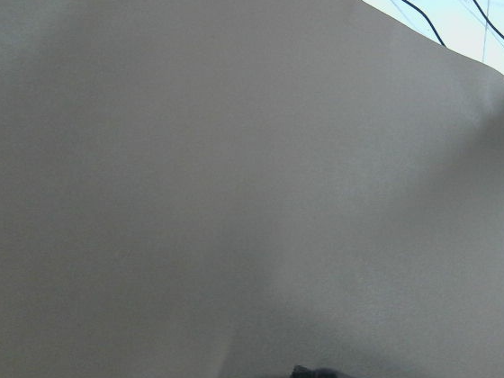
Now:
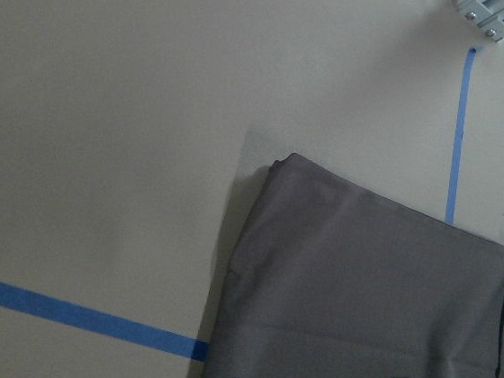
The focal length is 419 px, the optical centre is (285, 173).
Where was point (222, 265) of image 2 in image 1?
out of view
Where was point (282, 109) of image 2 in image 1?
[289, 262]
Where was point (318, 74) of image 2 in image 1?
[340, 209]
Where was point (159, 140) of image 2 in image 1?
[107, 323]
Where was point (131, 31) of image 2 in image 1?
[91, 177]
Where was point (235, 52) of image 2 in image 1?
[227, 192]
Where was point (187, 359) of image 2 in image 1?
out of view
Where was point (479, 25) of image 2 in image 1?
out of view
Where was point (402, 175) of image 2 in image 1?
[472, 345]
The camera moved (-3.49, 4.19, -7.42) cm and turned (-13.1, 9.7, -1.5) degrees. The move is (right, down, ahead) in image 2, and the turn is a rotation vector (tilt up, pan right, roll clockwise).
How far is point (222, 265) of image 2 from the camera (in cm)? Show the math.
In image 1: out of view, so can't triangulate
Depth ≈ 25.6 cm
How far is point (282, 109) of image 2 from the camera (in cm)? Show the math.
In image 1: (289, 262)
Lens distortion: small
With the camera's turn undone = (289, 262) rotated by (13.1, -9.7, 1.5) degrees = (217, 164)
Disparity in x = 217 - 282 = -65 px
Pixels from centre = 217 - 285 = -68 px
Depth = (focal length · move right - pixels from centre · move ahead) / disparity = (419 · (-3.49) - (-68) · (-7.42)) / (-65) = (-1462.31 - 504.56) / (-65) = -1966.87 / (-65) = 30.3 cm
